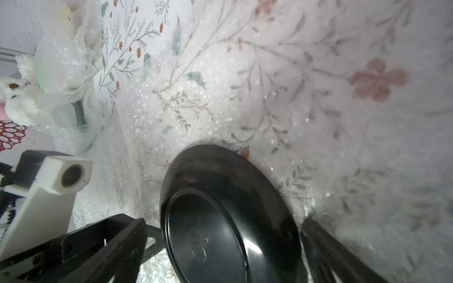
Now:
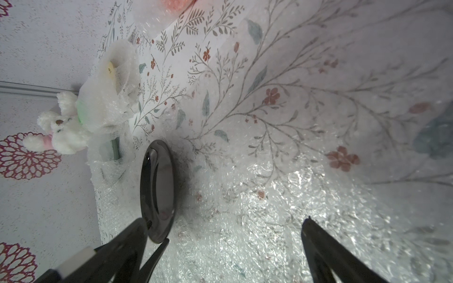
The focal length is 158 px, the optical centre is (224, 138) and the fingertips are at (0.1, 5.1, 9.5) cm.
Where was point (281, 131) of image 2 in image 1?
[278, 55]
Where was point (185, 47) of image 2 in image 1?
out of view
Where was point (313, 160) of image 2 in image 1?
[325, 92]
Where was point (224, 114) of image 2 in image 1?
[199, 46]
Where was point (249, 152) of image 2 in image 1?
[231, 96]
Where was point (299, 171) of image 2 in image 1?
[301, 112]
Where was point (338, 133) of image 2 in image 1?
[371, 38]
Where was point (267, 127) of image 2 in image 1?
[257, 54]
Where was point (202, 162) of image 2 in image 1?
[172, 120]
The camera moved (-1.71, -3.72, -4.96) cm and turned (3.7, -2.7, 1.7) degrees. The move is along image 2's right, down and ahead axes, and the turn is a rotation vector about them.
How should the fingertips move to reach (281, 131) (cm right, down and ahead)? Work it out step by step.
Match in image 1: (278, 55)
Lens distortion: small
Corrected for the turn = (278, 55) rotated by (-3.7, 2.7, -1.7) degrees = (282, 65)
Disparity in y = 65 − 131 = -66 px
Pixels from centre = 65 − 138 = -73 px
Depth = (focal length × move down − pixels from centre × move ahead) / disparity = (158 × (-3.72) − (-73) × (-4.96)) / (-66) = (-587.76 − 362.08) / (-66) = -949.84 / (-66) = 14.4 cm
Right of the camera = (x − centre x) × depth / focal length = (281 − 224) × 14.4 / 158 = 5.2 cm
Down from the camera = (y − centre y) × depth / focal length = (131 − 138) × 14.4 / 158 = -0.6 cm
Offset = (right, down, depth) − fingertips = (5.2, -0.6, 14.4) − (0.1, 5.1, 9.5) = (5.1, -5.7, 4.9) cm
Between the fingers? no
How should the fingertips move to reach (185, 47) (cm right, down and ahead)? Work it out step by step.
Match in image 1: out of view, so can't triangulate
Estimated depth ≈ 23.3 cm
Right of the camera ≈ -5.8 cm
Down from the camera ≈ -12.5 cm
Offset = (right, down, depth) − fingertips = (-5.8, -12.5, 23.3) − (0.1, 5.1, 9.5) = (-5.9, -17.6, 13.8) cm
Between the fingers? no
